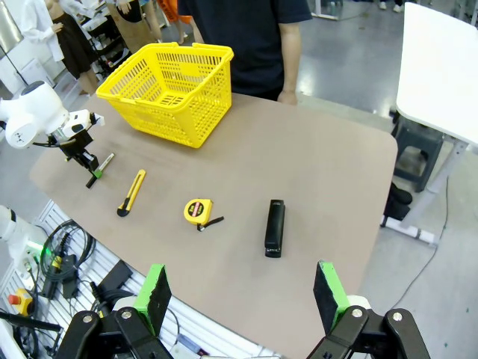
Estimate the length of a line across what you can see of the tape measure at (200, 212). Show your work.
Real span ≈ 7.2 cm
Edge pixels: (191, 199), (209, 224)
Span in the image = sqrt((209 - 191)^2 + (224 - 199)^2) = 31 px
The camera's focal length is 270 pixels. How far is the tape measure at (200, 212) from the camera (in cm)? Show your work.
Depth = focal length * real span / span in the image = 270 * 7.2 / 31 = 62.7 cm
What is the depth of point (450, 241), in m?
1.267
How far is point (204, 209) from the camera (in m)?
0.608
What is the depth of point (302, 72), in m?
2.269
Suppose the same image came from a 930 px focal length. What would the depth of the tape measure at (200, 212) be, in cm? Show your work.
Depth = focal length * real span / span in the image = 930 * 7.2 / 31 = 216.0 cm
